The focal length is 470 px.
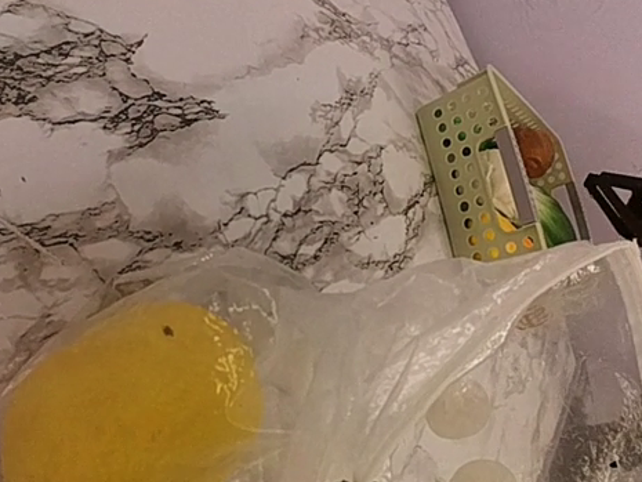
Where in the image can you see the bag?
(523, 374)

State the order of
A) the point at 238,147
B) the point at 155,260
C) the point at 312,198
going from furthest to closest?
the point at 312,198, the point at 238,147, the point at 155,260

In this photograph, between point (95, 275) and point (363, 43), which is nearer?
point (95, 275)

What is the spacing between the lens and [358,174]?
0.31 m

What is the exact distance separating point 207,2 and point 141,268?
0.542ft

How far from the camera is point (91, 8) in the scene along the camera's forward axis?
0.18m

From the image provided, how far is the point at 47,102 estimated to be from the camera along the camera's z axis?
15.7 centimetres

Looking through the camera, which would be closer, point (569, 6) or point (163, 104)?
point (163, 104)

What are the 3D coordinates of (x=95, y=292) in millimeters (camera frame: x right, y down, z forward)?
(-82, 18, 155)

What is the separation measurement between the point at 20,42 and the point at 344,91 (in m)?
0.23

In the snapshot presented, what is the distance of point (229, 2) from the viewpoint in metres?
0.26

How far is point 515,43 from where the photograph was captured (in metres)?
0.66

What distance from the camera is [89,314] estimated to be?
0.15 m

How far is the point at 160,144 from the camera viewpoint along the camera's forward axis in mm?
195

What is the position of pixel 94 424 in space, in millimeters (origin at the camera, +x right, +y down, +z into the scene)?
(-60, 47, 106)

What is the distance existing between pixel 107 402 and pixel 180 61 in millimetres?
170

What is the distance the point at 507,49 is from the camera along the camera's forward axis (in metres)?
0.67

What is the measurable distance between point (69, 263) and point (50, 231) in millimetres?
13
